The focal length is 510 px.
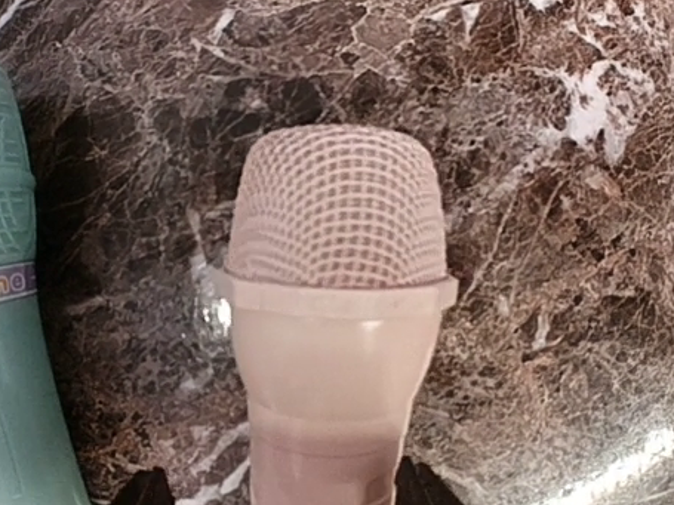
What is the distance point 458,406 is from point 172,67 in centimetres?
12.4

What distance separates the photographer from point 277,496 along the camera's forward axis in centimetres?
9.8

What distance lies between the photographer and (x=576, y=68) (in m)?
0.125

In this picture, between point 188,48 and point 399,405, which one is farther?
point 188,48

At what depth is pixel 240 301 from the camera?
93mm

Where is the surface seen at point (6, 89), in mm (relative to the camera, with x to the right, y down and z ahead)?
(-94, -46, 119)

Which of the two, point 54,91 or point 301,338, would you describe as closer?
point 301,338

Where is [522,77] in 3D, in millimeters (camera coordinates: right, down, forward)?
(51, -46, 127)

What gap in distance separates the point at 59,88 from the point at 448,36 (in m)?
0.119

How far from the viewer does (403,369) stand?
0.311ft

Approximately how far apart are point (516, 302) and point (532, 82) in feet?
0.193

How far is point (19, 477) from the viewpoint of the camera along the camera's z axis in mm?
111

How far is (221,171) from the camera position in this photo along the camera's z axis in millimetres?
134

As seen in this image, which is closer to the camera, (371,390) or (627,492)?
(371,390)

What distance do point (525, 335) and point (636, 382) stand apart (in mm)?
39

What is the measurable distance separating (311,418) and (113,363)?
3.03 inches

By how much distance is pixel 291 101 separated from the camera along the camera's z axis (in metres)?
0.132

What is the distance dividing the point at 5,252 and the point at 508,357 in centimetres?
13.6

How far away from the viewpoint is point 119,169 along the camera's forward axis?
0.450 feet

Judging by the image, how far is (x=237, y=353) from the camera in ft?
0.321

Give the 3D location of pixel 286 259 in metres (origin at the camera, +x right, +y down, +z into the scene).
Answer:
(-0.009, 0.001, 0.090)
